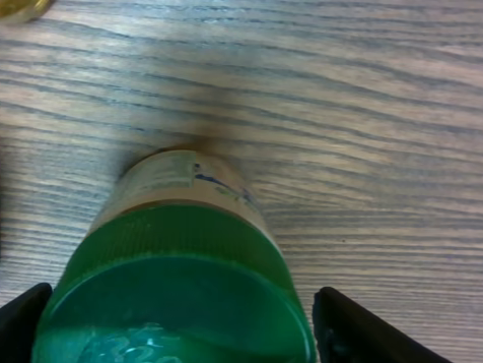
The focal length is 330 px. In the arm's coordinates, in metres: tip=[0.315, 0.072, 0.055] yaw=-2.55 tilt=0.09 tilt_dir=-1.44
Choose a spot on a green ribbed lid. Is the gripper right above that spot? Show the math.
Green ribbed lid: pixel (174, 296)
Spot straight below the gripper: (192, 302)
Gap right in the picture ≈ -0.005 m
Gap up in the picture ≈ 0.016 m
Picture right, in the arm's axes = (cos(yaw), sin(yaw)) = (cos(-2.55), sin(-2.55)) = (-0.830, -0.558)
Picture up, in the arm's axes = (-sin(yaw), cos(yaw)) = (0.558, -0.830)
Move = gap right × picture right + gap up × picture up = -0.005 × (-0.830, -0.558) + 0.016 × (0.558, -0.830) = (0.013, -0.010) m
New position = tip + move = (0.315, 0.072) + (0.013, -0.010) = (0.328, 0.062) m
Length of the move = √(0.013² + (-0.010)²) = 0.016 m
Lined up (within 0.02 m)? 0.016 < 0.02, so yes
